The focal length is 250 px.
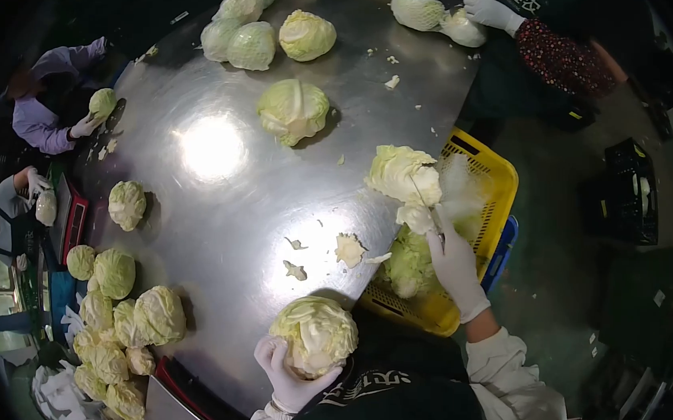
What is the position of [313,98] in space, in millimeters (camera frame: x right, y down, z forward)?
(-43, -199, 406)

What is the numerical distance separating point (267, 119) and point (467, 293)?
1.430 ft

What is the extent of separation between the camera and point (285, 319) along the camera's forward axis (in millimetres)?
325

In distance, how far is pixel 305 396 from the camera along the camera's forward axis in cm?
29.4

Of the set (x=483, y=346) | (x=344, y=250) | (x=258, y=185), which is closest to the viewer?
(x=483, y=346)

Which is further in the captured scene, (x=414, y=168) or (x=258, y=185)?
(x=258, y=185)

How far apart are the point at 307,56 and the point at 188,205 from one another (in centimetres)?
45.0

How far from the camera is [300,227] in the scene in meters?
0.464

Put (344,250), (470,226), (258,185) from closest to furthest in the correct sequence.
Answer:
(344,250) → (258,185) → (470,226)

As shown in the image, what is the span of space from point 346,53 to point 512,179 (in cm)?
66.5

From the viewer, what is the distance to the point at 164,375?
0.423 metres

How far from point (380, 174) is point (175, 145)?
52.6cm

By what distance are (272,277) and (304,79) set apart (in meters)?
0.461

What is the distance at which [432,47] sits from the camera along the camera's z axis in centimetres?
52.2

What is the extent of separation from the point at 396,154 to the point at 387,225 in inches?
5.24

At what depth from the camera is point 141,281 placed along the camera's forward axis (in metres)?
0.535

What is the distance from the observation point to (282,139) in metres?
0.447

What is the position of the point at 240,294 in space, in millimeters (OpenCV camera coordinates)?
(-206, 176, 474)

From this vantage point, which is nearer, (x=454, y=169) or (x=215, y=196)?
(x=215, y=196)

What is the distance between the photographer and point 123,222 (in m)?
0.476

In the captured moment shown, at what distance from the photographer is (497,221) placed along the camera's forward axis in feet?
2.207

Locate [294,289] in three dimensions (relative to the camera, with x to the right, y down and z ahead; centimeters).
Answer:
(-8.2, 15.1, 45.3)

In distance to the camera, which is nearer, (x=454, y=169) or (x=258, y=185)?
(x=258, y=185)
